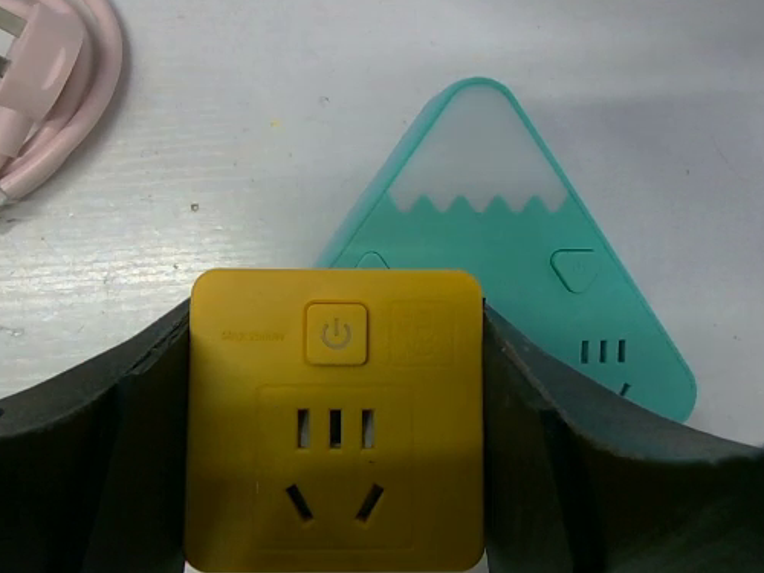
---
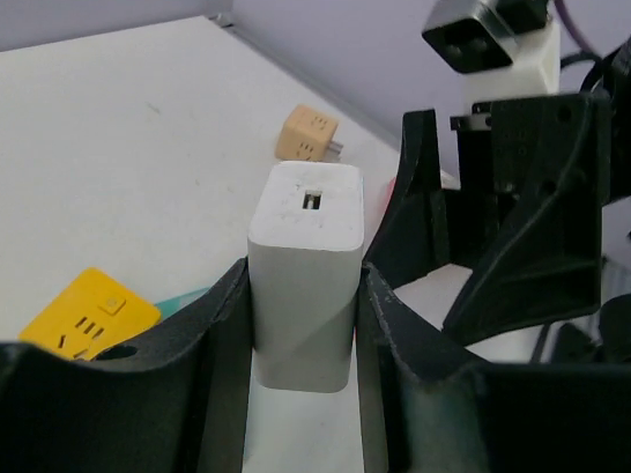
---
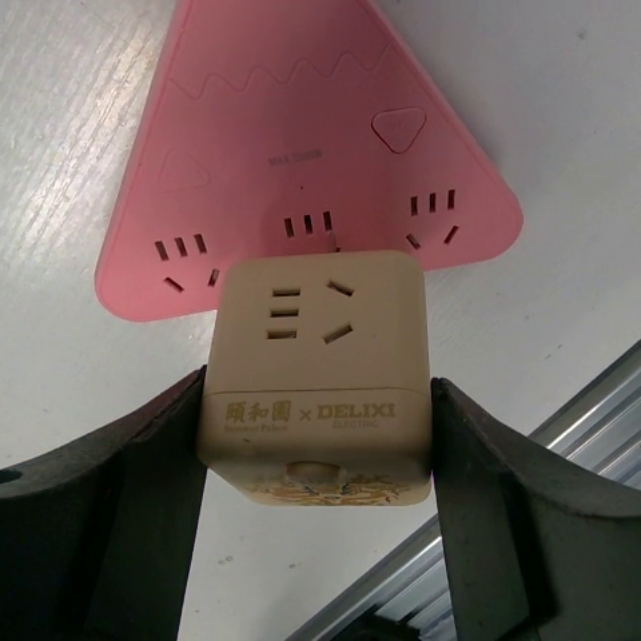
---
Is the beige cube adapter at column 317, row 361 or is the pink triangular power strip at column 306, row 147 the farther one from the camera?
the pink triangular power strip
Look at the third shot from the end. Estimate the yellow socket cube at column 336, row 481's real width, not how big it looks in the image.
2.2 inches
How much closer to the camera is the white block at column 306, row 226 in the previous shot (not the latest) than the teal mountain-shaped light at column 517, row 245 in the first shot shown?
2.4 inches
